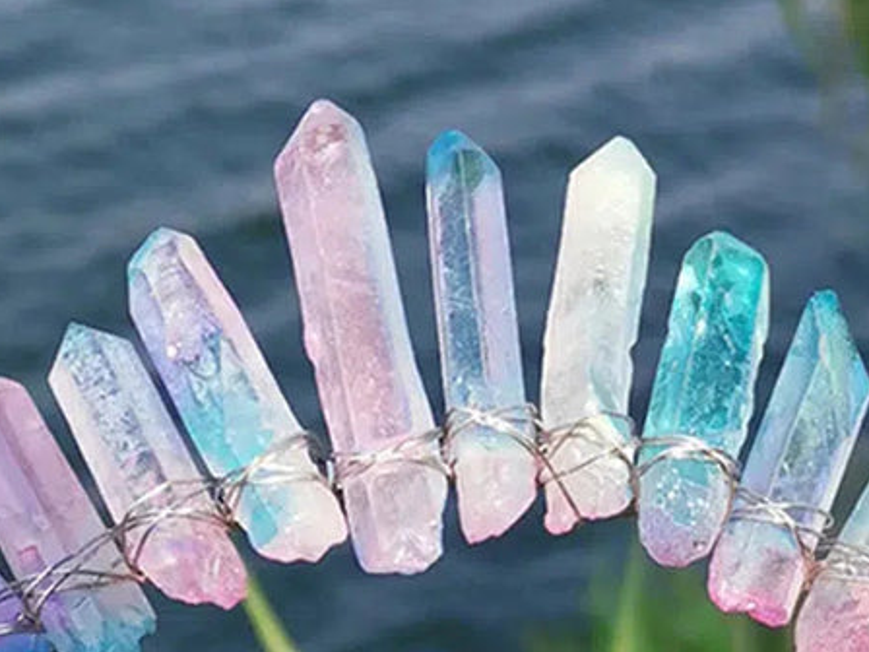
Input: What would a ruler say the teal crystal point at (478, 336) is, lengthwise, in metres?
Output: 0.045 metres
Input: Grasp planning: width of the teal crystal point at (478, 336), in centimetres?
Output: 0.9 centimetres
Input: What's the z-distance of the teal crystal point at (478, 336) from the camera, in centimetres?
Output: 39.2 centimetres
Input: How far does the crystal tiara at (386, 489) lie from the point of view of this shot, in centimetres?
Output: 39.9 centimetres
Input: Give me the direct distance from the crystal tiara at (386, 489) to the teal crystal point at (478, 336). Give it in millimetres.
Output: 21 millimetres
